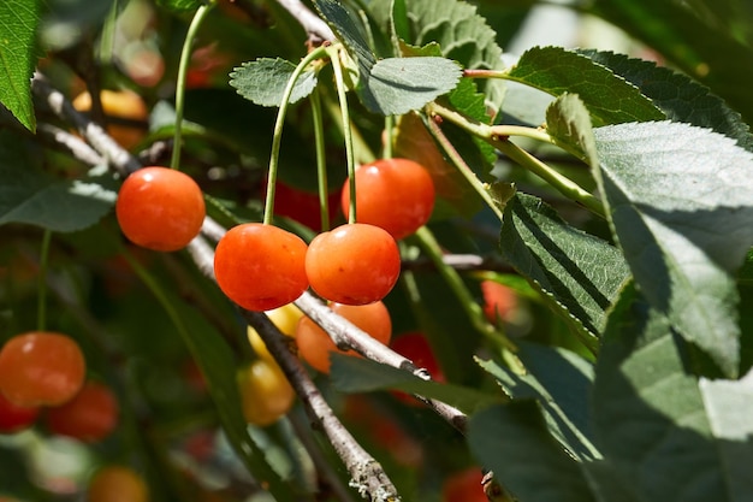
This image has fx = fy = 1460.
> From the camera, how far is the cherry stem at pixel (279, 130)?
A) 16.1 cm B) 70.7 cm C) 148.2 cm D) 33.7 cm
D
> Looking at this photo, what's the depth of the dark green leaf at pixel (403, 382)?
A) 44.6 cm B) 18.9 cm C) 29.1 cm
C
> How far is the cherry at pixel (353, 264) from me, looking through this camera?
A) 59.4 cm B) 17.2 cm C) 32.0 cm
C
